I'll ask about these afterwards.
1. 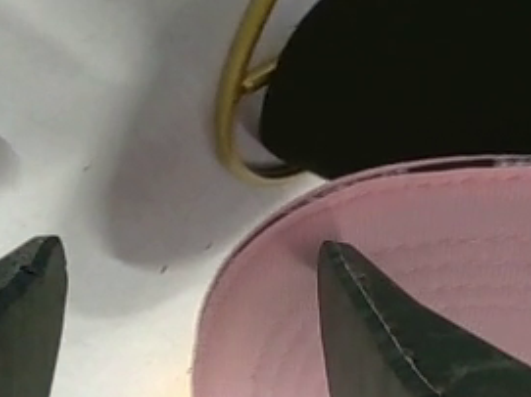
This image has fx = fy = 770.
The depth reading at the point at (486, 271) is 5.8 inches.
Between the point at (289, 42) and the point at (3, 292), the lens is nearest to the point at (3, 292).
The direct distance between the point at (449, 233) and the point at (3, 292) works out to 3.1 inches.
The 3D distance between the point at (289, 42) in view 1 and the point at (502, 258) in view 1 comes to 3.1 inches.
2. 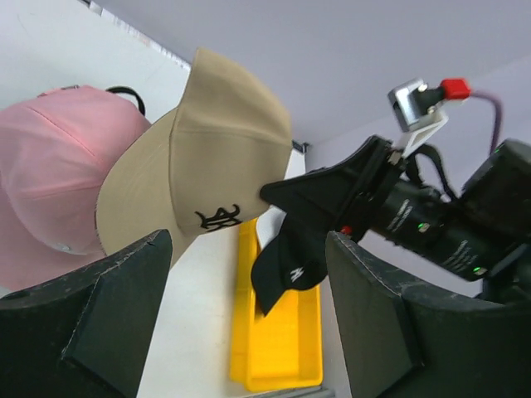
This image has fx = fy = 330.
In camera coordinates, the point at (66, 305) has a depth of 2.8 inches.
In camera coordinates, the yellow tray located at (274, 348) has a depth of 29.3 inches.
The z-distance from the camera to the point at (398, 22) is 26.3 inches.
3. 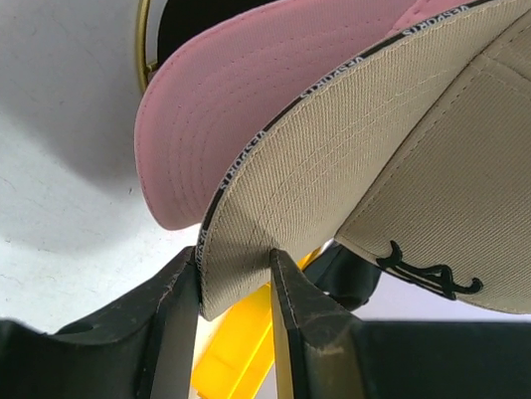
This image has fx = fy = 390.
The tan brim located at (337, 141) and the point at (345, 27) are 1.9 inches apart.
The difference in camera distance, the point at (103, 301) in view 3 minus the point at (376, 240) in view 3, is 3.4 inches.
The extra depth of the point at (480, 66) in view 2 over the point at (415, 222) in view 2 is 20.0 inches.
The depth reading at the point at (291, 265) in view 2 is 27.9 inches.
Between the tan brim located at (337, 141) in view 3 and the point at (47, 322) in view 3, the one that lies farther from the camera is the point at (47, 322) in view 3.
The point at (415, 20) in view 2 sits 26.1 inches from the camera.
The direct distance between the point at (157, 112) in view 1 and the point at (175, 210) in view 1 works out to 2.0 inches.
